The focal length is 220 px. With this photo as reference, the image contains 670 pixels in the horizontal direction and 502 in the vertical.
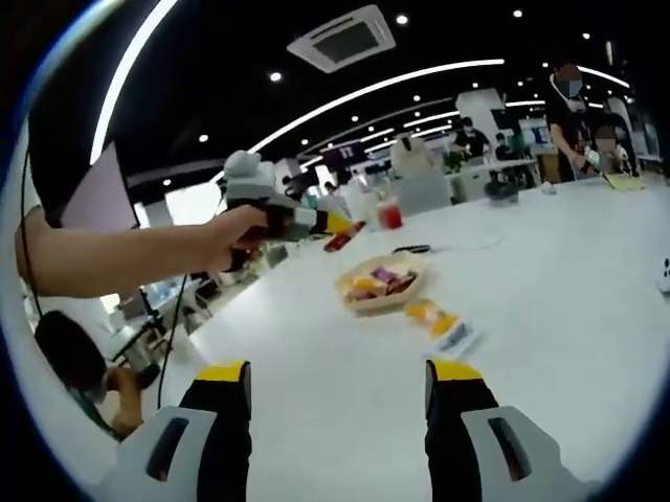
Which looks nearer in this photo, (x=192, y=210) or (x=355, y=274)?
(x=355, y=274)

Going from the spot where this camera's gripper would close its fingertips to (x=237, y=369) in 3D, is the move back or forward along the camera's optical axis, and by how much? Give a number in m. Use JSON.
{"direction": "back", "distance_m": 0.038}

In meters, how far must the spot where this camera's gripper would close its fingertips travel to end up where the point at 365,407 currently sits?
0.147

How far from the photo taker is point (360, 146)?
286.8cm

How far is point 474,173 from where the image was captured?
2190mm

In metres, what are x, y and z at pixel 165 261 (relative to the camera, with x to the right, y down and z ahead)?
(-0.191, 0.003, 0.190)

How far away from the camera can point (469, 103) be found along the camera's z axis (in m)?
3.667

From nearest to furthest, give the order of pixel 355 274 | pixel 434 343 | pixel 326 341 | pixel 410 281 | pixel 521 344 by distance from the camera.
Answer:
1. pixel 521 344
2. pixel 434 343
3. pixel 326 341
4. pixel 410 281
5. pixel 355 274

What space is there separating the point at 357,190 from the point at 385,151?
477.4 cm

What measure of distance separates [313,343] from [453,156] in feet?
10.538

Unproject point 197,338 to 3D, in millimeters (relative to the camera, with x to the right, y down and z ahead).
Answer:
(-447, 249, 564)

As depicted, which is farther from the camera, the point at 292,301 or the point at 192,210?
the point at 192,210

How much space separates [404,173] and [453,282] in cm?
213.2

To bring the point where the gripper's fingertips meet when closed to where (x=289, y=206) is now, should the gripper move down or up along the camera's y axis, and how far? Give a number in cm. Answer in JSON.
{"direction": "up", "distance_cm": 12.4}

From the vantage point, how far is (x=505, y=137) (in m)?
2.879

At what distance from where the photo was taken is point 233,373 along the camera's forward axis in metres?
0.086

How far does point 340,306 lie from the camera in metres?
0.469

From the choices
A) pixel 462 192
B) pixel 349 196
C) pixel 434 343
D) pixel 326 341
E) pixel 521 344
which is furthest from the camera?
pixel 462 192

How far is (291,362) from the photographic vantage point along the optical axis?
1.127 ft

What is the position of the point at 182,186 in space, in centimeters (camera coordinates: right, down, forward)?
(-369.6, -172.3, 407.9)

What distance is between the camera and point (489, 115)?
3.469 m

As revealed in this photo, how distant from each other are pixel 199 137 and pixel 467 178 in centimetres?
401.2

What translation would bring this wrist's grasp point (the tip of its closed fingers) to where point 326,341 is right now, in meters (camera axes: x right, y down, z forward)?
(-0.034, 0.088, 0.242)

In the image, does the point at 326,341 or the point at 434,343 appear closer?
the point at 434,343

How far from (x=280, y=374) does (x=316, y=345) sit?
84 millimetres

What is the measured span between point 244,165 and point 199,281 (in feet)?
7.280

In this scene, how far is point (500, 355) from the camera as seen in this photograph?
0.642 feet
